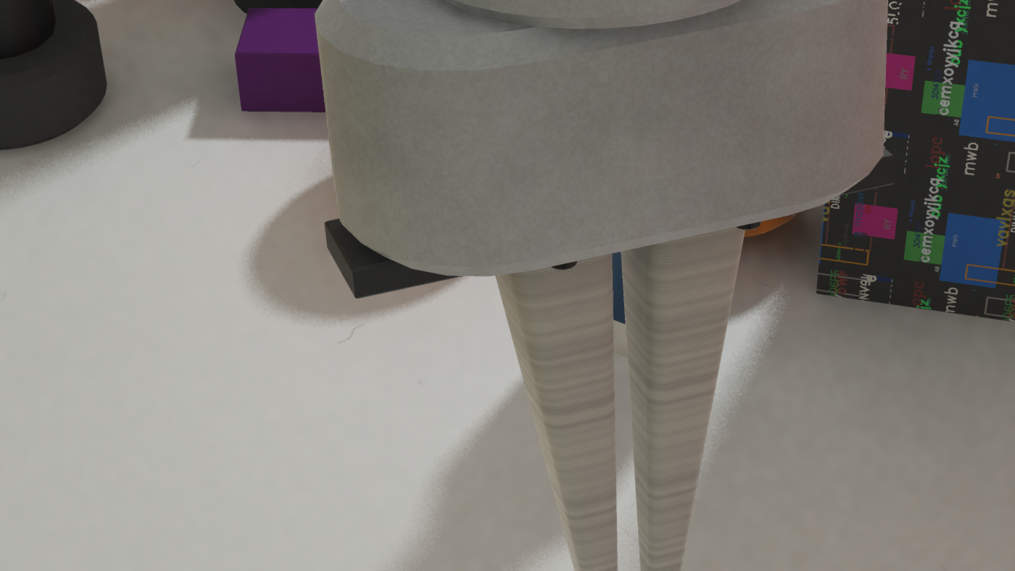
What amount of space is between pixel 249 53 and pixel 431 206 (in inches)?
20.80

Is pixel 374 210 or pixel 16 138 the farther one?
pixel 16 138

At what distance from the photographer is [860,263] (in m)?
0.747

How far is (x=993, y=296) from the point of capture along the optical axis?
74.1 centimetres

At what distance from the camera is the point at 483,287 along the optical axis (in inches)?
30.29

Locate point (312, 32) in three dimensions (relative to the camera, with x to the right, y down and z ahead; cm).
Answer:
(-8.1, -10.5, 86.1)

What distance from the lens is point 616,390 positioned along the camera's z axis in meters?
0.722

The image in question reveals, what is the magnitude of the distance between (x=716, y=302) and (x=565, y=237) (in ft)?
0.160

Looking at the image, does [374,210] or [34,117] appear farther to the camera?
[34,117]

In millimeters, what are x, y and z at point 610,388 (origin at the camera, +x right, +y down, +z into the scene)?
(19, 19, 382)

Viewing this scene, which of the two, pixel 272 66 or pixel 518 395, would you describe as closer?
pixel 518 395

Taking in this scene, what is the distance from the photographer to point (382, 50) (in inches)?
12.91

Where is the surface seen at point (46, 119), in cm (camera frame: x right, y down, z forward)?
(-18.8, -6.8, 84.3)

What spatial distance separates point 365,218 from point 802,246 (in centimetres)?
45.9

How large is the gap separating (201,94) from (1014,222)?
13.79 inches

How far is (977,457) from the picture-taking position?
2.265 ft

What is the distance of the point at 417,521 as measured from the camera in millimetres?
673

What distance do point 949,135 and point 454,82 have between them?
1.355ft

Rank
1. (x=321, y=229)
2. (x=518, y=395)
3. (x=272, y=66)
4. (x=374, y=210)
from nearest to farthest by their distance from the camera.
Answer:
(x=374, y=210) < (x=518, y=395) < (x=321, y=229) < (x=272, y=66)

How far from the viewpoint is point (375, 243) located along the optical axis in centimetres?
34.7

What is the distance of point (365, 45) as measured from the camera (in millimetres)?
330

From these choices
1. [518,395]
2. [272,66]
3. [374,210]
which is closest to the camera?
[374,210]

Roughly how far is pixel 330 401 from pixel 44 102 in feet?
0.679
